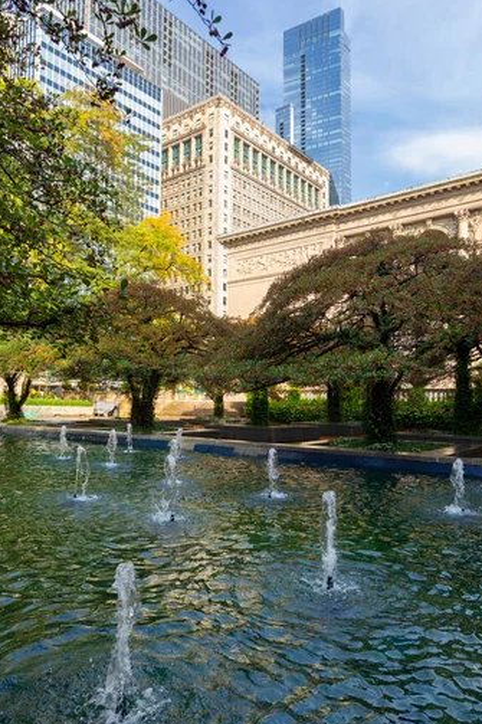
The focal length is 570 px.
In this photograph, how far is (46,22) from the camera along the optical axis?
4.38m

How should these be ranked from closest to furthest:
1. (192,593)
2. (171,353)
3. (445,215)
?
(192,593)
(171,353)
(445,215)

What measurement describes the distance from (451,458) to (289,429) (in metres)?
7.76

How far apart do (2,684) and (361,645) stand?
263 centimetres

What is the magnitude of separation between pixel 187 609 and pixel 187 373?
16.4 meters

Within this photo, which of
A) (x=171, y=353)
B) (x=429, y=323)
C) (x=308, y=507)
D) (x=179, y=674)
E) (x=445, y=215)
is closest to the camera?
(x=179, y=674)

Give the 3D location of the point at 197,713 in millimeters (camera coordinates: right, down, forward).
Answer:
(-269, 2187, 3548)

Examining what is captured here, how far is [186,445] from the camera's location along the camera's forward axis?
63.3 feet

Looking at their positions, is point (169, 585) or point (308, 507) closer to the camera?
point (169, 585)

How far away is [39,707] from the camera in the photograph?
3.57 m

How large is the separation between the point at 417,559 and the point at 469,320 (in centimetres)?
952

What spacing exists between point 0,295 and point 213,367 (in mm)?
13502

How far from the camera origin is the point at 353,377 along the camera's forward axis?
1444 centimetres

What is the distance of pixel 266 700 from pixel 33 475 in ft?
35.2

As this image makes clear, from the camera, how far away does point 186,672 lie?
4040 mm

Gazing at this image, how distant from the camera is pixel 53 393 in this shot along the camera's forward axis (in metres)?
55.5

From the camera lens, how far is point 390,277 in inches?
613

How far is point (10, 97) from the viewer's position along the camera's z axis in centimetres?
534

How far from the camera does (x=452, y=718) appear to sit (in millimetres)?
3527

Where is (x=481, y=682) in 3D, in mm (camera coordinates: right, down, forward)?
(1656, 2212, 3933)

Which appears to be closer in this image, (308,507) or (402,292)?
(308,507)

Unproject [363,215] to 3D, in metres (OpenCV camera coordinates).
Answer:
(11.14, -13.37, 51.68)
